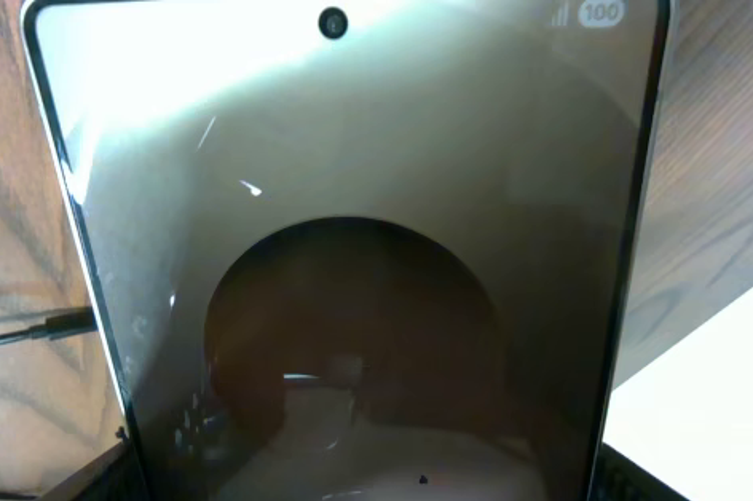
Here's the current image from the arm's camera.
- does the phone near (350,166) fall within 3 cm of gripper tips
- No.
